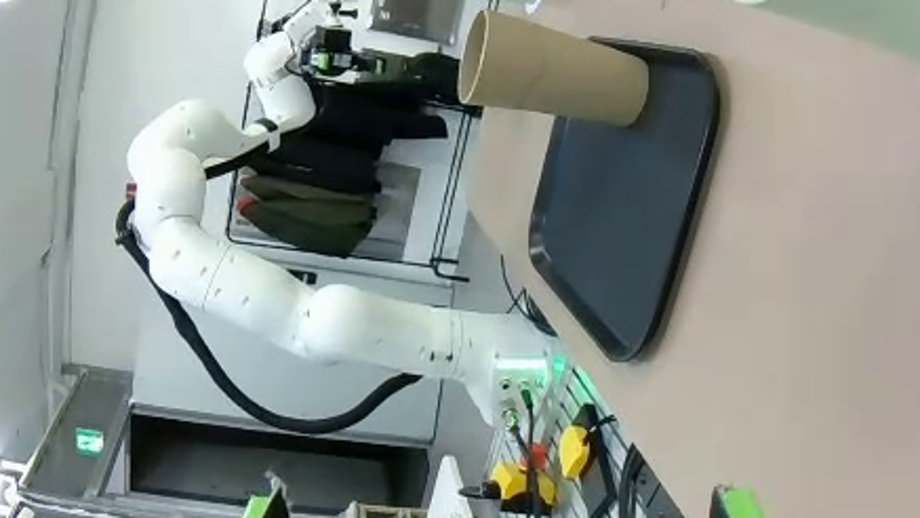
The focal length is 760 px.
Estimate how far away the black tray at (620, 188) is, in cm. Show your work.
Physical size ~ 26.3 cm
Opposite edges: (582, 325), (659, 47)
Size in the image = sqrt((659 - 582)**2 + (325 - 47)**2) = 288 px
Distance = focal length * physical size / size in the image = 760 * 26.3 / 288 = 69.4 cm
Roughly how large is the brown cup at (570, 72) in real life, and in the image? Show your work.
Physical size ~ 16.8 cm
Opposite edges: (464, 55), (647, 85)
Size in the image = sqrt((647 - 464)**2 + (85 - 55)**2) = 185 px
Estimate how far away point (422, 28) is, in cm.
416.1
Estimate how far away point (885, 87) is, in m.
0.376
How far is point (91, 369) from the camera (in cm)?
438.6
